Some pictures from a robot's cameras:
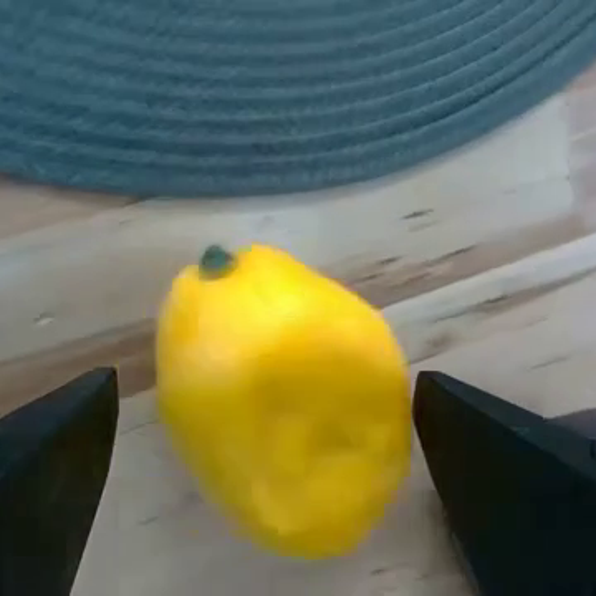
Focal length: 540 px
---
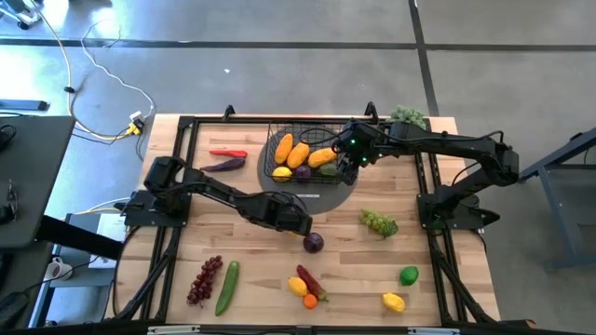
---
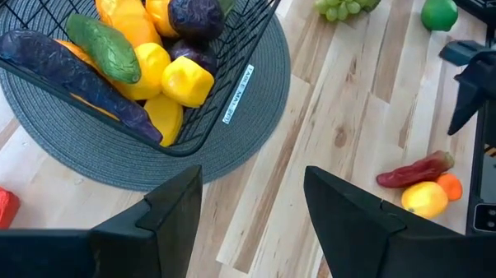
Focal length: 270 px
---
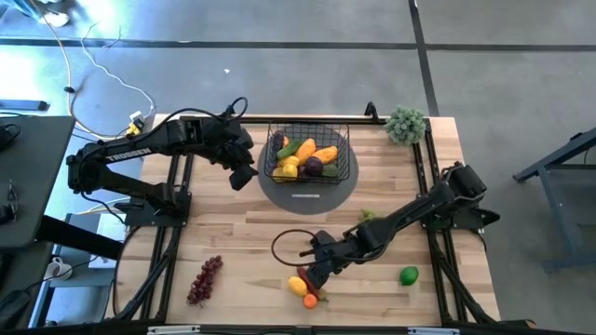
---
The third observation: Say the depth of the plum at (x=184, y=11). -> 11.3 inches
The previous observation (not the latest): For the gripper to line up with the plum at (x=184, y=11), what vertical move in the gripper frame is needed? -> Up: 3.1 inches
